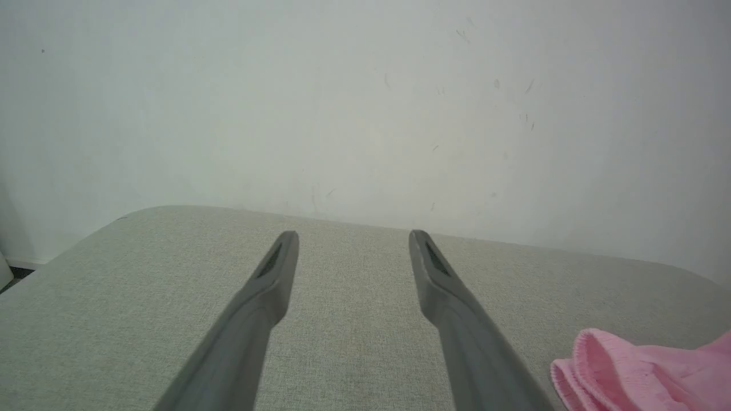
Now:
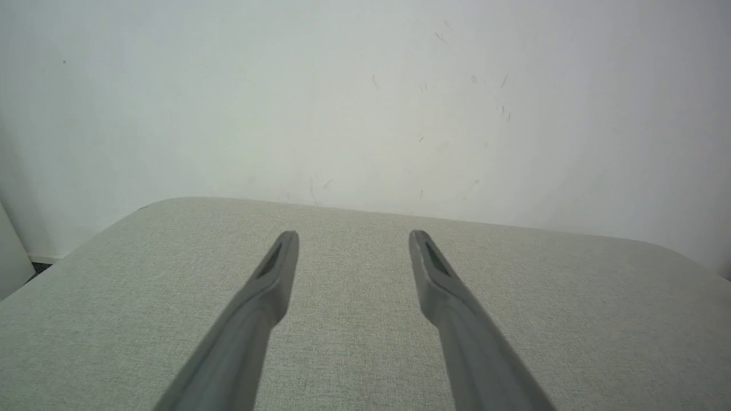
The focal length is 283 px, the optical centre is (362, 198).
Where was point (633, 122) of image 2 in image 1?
[662, 135]
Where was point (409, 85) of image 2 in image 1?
[423, 88]
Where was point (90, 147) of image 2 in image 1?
[72, 147]
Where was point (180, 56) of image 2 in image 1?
[170, 49]
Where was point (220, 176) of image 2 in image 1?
[213, 182]
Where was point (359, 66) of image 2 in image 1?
[369, 65]
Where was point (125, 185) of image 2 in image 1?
[110, 189]
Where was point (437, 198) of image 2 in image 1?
[449, 212]
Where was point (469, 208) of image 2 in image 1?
[483, 222]
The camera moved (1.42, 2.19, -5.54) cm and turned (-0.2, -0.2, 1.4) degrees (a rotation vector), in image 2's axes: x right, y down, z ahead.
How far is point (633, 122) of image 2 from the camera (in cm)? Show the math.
Match in image 1: (662, 135)
Lens distortion: too large to triangulate
Estimated depth ≈ 60.3 cm
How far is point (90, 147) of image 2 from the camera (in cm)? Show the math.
Match in image 1: (72, 147)
Lens distortion: too large to triangulate
Estimated depth ≈ 61.9 cm
